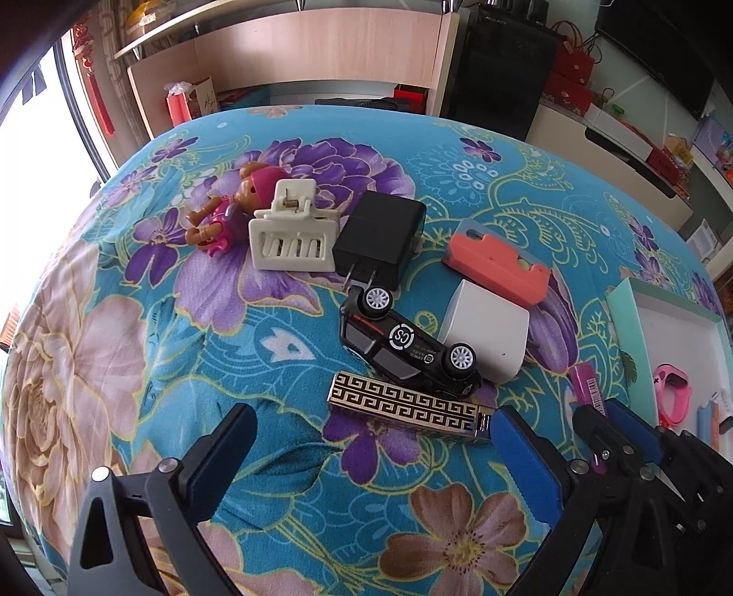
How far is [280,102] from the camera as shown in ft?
3.860

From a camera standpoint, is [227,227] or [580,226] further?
[580,226]

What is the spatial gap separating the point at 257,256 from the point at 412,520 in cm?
16.1

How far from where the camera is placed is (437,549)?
3.81 inches

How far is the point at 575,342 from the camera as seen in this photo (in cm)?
15.5

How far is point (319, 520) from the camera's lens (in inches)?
3.96

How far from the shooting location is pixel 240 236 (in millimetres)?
166

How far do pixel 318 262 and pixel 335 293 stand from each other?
0.021m

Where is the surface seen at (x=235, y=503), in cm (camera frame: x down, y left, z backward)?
(8.4, 6.4, -10.0)

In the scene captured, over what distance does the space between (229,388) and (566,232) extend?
28.1 centimetres

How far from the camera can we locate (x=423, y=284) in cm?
16.5

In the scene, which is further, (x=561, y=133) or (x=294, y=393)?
(x=561, y=133)

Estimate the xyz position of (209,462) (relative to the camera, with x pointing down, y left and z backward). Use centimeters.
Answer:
(4.3, 5.1, -6.9)

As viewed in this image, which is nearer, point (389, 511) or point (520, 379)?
point (389, 511)

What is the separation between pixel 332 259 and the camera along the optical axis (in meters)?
0.157

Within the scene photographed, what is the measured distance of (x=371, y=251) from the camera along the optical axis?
0.142 metres

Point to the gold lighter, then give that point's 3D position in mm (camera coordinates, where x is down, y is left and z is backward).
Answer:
(408, 406), at (34, -15, -111)

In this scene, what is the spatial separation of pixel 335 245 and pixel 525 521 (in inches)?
7.07
